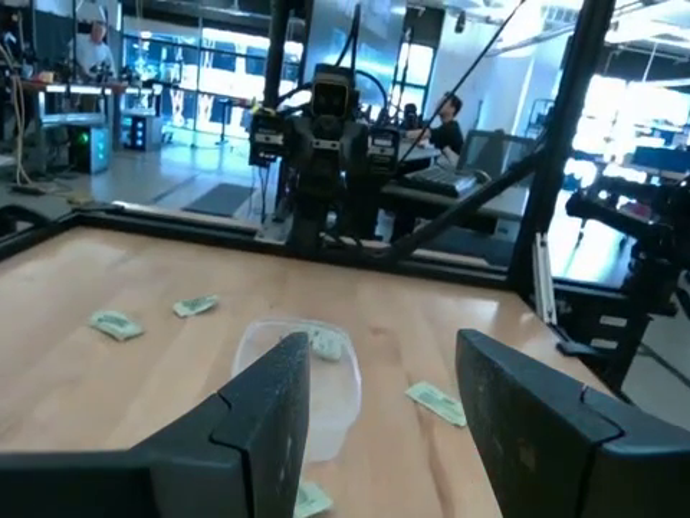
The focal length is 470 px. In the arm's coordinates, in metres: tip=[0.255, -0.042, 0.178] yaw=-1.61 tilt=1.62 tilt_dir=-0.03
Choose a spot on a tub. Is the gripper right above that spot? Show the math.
Tub: pixel (334, 389)
Going straight down, the gripper lands: below the picture
Offset right in the picture ≈ 0.018 m
Offset up in the picture ≈ 0.273 m
Picture right, in the arm's axes = (cos(yaw), sin(yaw)) = (cos(-1.61), sin(-1.61)) = (-0.039, -0.999)
Picture up, in the arm's axes = (-sin(yaw), cos(yaw)) = (0.999, -0.039)
Move = offset right × picture right + offset up × picture up = 0.018 × (-0.039, -0.999) + 0.273 × (0.999, -0.039) = (0.272, -0.029) m
Target = tip + move = (0.255, -0.042) + (0.272, -0.029) = (0.527, -0.071) m
Length of the move = √(0.272² + (-0.029)²) = 0.274 m
Lined up (within 0.02 m)? 0.274 ≥ 0.02, so no
